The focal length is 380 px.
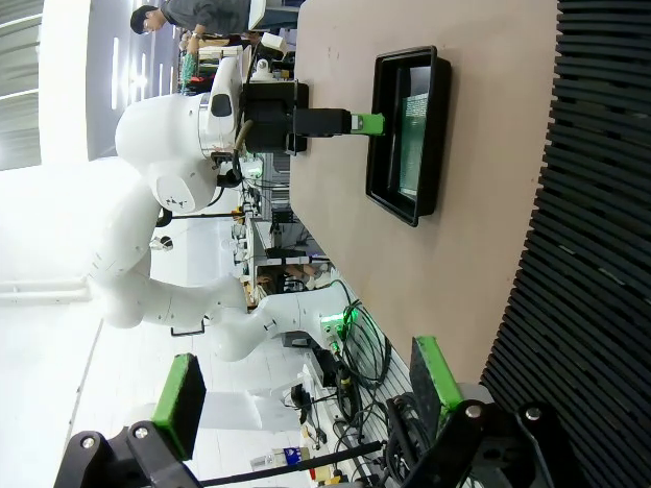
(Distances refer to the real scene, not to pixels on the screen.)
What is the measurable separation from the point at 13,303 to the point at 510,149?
5.484m

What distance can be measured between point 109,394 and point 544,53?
357.1 cm

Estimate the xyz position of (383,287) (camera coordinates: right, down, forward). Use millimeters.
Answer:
(84, 63, 541)

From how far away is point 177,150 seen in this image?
0.427 meters

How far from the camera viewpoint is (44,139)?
3.287 meters

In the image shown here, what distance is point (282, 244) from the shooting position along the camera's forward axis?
3.221m

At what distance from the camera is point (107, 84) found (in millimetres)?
4037

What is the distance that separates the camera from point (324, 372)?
1.179 meters

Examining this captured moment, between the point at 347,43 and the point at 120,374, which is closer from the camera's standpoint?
the point at 347,43

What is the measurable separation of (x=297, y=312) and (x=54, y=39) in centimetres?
420.3

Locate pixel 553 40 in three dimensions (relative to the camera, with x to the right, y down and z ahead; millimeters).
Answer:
(173, -157, 220)

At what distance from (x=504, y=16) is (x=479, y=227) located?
0.199 m

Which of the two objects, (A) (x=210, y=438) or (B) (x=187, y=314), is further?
(A) (x=210, y=438)

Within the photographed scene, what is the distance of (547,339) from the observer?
0.233 m

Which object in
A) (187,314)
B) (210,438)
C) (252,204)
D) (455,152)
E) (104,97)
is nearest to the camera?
(455,152)

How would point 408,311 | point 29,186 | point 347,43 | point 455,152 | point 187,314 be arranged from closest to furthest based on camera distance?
1. point 455,152
2. point 408,311
3. point 347,43
4. point 187,314
5. point 29,186

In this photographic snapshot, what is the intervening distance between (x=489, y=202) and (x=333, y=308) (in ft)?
2.545

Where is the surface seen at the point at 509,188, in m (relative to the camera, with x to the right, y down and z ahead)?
(0.155, -0.048, 0.291)

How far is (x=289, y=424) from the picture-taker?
1.144 m

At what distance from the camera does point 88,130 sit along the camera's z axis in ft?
11.592

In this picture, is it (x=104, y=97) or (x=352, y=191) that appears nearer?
(x=352, y=191)

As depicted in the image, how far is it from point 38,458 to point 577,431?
331.7 centimetres

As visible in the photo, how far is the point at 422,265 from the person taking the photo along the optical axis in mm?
437
